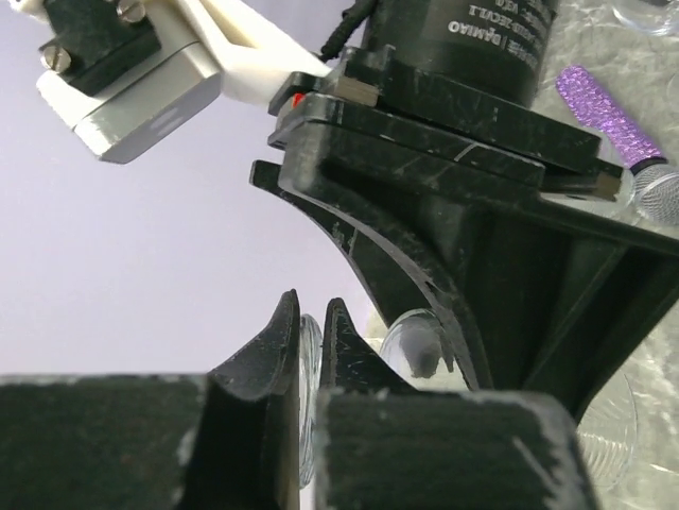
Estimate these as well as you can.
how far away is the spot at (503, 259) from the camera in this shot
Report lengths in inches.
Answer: 3.9 inches
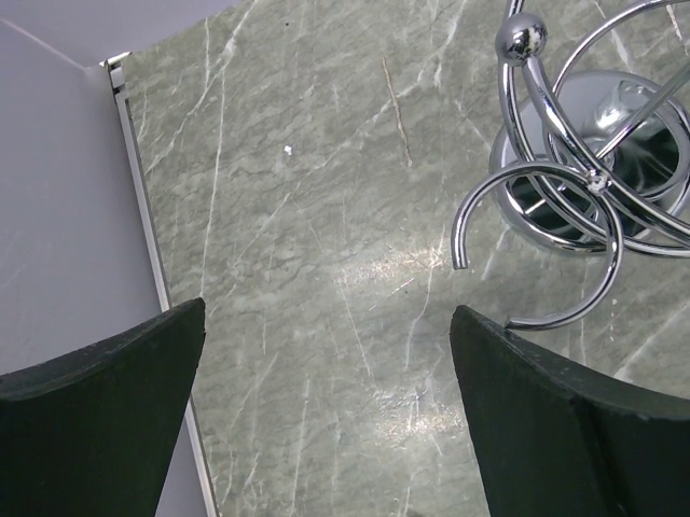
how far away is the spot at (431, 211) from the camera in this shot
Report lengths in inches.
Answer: 14.8 inches
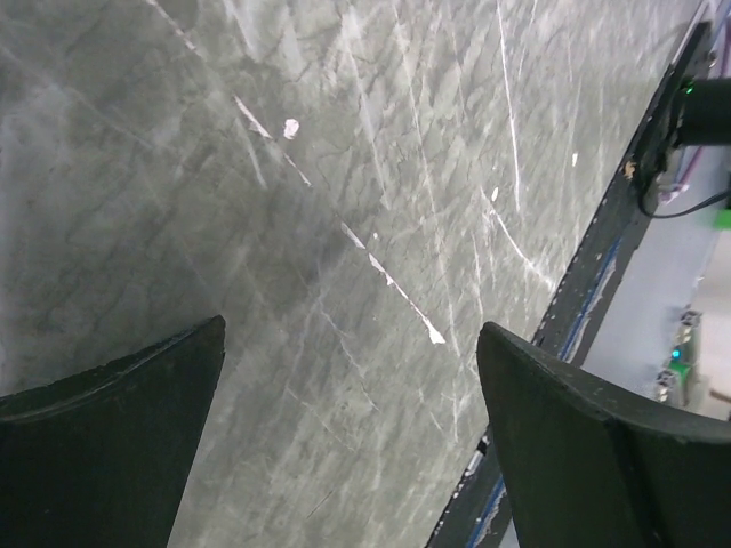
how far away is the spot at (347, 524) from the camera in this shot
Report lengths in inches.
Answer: 9.1 inches
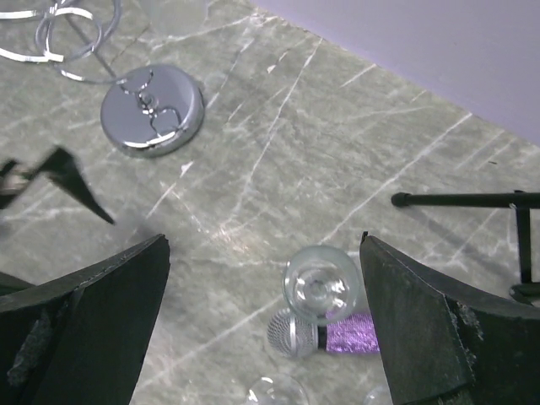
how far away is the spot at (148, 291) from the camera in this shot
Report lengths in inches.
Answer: 4.9 inches
